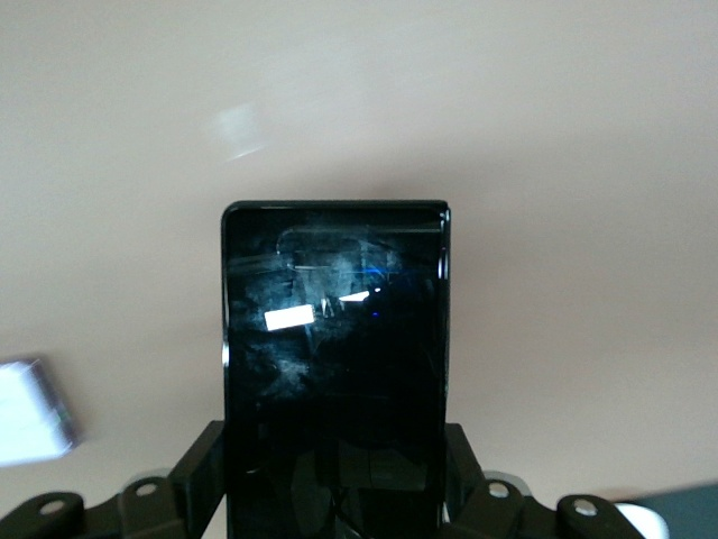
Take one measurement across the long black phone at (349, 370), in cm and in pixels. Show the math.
Actual size ≈ 7.0 cm
Edges: (223, 370), (447, 370)
Size in pixels = 447 − 223 = 224 px
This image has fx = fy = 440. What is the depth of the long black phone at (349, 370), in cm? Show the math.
Distance = focal length × actual size ÷ size in pixels = 440 × 7.0 ÷ 224 = 13.8 cm
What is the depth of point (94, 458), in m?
0.37
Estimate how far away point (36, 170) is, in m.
0.29
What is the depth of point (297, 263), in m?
0.13
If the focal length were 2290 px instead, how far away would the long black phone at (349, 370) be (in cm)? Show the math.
Distance = focal length × actual size ÷ size in pixels = 2290 × 7.0 ÷ 224 = 71.6 cm
